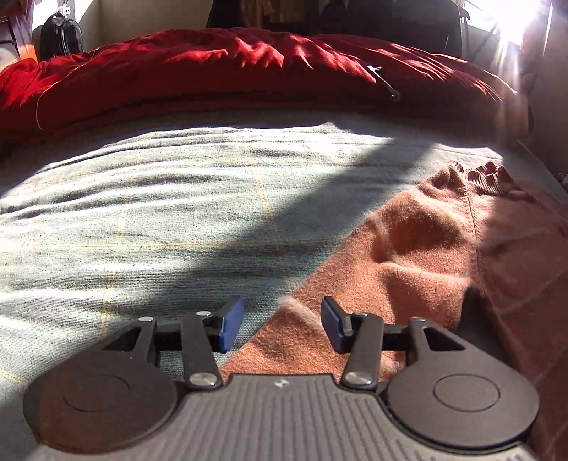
> Camera-wise, the surface at (247, 81) or the surface at (205, 215), which is closer? Format: JSON
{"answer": "surface at (205, 215)"}
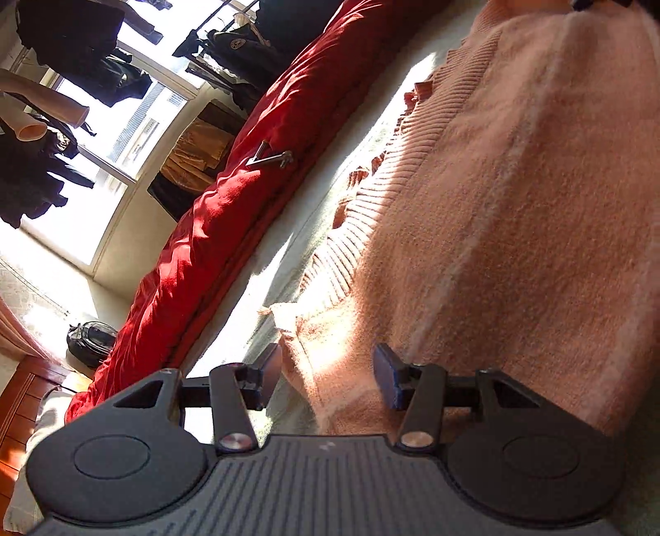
> Camera-wise, the surface at (345, 327) or the surface at (161, 170), which is closer? Format: JSON
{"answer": "surface at (345, 327)"}
